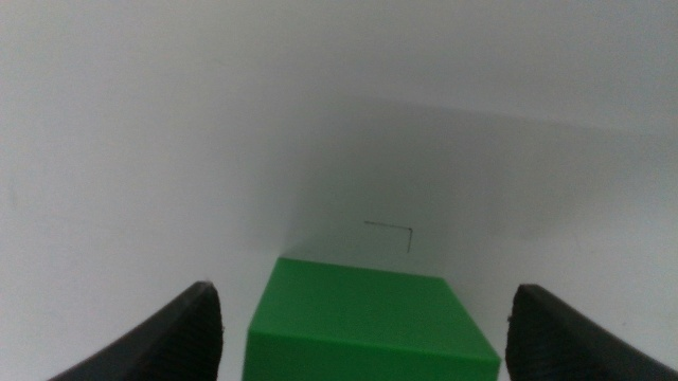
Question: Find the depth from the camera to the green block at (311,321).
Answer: About 10.2 centimetres.

